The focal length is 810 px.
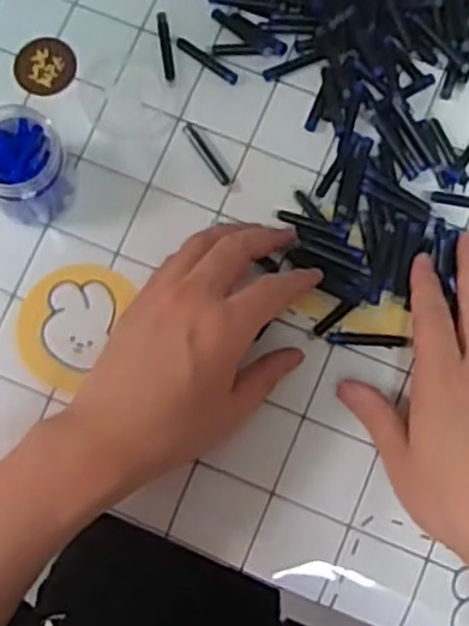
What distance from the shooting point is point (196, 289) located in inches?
17.02

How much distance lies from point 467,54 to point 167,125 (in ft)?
0.647

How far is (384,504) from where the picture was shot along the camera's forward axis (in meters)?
0.475

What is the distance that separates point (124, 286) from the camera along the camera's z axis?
502mm

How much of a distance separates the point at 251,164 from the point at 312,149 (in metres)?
0.040

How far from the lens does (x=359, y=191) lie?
51.0cm

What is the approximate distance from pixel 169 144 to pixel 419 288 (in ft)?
0.595

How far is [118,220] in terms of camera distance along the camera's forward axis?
0.512m

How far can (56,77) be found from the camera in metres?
0.534

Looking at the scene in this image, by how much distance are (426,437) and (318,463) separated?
8.1 centimetres

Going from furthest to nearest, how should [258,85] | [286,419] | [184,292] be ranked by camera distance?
[258,85] > [286,419] > [184,292]

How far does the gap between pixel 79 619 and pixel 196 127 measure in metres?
0.372

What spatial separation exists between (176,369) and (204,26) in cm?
25.4

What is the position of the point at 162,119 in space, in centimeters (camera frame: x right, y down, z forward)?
(-4.6, -12.3, 52.8)

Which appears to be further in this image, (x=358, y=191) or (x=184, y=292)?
(x=358, y=191)

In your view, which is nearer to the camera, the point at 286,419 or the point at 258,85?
the point at 286,419

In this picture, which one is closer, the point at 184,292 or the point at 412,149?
the point at 184,292

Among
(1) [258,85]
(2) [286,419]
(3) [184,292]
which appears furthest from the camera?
(1) [258,85]

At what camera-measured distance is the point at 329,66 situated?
1.737 ft

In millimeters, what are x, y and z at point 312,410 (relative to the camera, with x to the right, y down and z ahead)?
(47, 59, 486)

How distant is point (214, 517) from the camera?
47.3 cm

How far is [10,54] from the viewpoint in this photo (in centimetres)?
54.0

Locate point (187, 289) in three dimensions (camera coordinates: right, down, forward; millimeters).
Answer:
(-25, -12, 432)
